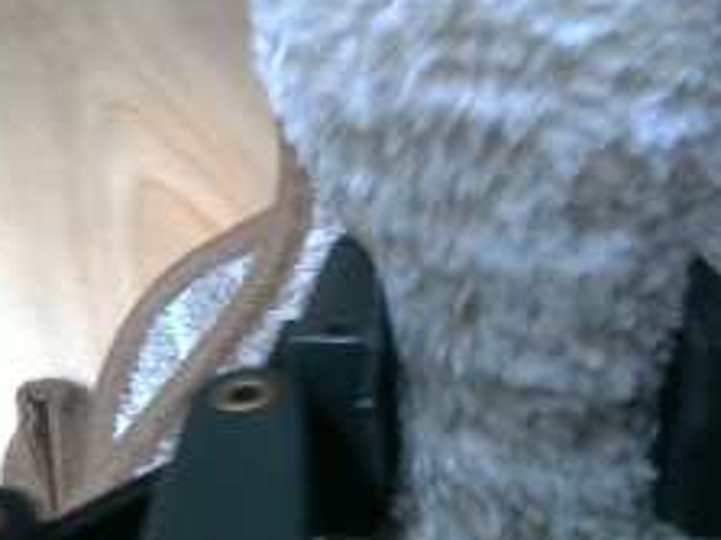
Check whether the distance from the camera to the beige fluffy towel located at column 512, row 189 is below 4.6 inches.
Yes
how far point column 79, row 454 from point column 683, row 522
~3 inches
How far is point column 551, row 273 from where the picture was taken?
3 inches from the camera.
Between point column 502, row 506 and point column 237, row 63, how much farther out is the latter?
Point column 237, row 63 sits 5 inches further back.
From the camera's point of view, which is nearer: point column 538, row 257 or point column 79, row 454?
Going with point column 538, row 257.
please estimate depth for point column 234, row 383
It's about 3 inches away.
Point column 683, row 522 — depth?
About 3 inches from the camera.
